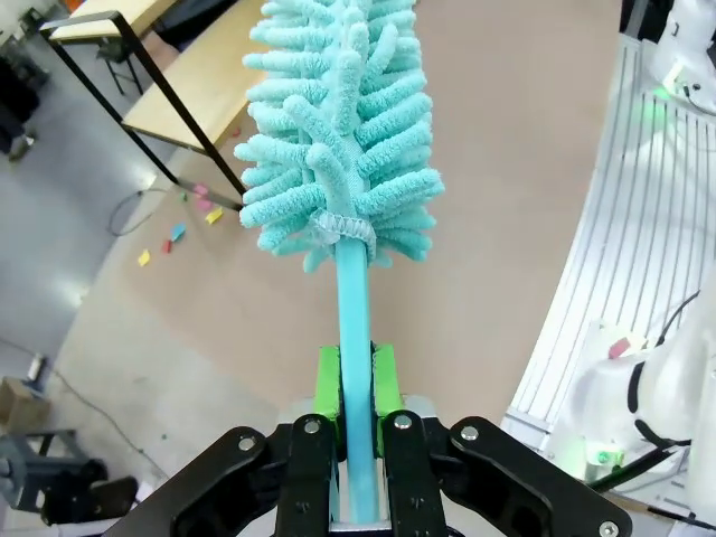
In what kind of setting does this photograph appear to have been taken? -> It appears to have been taken in an indoor robotics workspace or laboratory.
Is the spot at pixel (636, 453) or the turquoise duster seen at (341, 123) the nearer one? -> turquoise duster seen at (341, 123)
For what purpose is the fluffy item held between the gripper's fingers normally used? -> Dusting and cleaning surfaces
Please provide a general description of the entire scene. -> A black gripper with green fingertips holds a turquoise duster upright by its handle above a light brown surface. Wooden-topped furniture with a black frame and several small coloured pieces are visible at the upper left. White robotic equipment and a ribbed metallic platform are on the right.
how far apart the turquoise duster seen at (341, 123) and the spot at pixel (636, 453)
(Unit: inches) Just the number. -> 20.3
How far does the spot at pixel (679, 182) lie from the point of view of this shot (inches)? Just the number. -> 24.6
